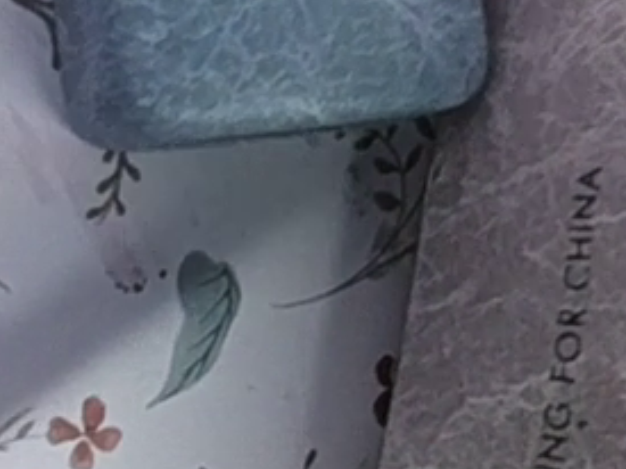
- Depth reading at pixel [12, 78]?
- It's 11.6 centimetres away.
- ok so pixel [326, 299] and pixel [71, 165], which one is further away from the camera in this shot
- Farther: pixel [326, 299]
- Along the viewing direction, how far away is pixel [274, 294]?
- Maybe 14.4 centimetres.
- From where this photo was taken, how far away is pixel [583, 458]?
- It's about 10.9 centimetres away.
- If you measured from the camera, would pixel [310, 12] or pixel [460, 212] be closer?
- I'd say pixel [310, 12].
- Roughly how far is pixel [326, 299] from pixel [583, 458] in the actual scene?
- Straight line: 6.0 centimetres.
